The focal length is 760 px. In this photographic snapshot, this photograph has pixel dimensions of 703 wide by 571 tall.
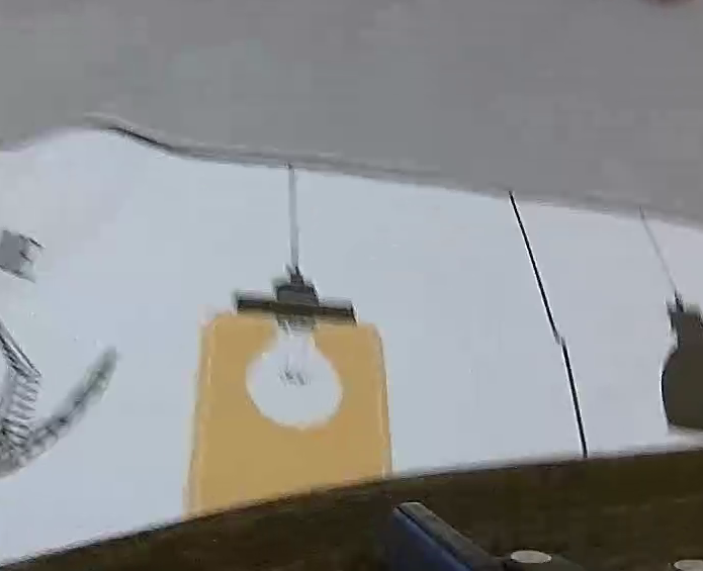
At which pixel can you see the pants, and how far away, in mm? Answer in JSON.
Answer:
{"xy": [669, 547], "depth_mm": 212}

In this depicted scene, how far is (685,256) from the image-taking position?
0.337 m

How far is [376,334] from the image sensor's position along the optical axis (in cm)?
26.7

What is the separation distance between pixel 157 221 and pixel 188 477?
111mm

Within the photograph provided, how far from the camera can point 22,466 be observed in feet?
0.672

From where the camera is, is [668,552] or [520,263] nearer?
[668,552]

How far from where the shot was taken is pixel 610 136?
395 mm

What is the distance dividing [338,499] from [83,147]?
195 mm

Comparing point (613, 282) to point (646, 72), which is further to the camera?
point (646, 72)

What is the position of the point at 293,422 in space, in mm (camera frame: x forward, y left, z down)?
(234, 17, 42)

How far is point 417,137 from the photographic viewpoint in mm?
358

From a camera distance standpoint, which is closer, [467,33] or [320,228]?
[320,228]

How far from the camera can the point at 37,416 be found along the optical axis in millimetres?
217

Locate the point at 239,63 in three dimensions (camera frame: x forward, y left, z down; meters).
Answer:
(0.379, 0.054, -0.114)

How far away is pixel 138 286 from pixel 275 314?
0.049 meters

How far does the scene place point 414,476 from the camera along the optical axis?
21.5 cm

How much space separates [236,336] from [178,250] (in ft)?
0.149

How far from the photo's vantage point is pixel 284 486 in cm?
21.8
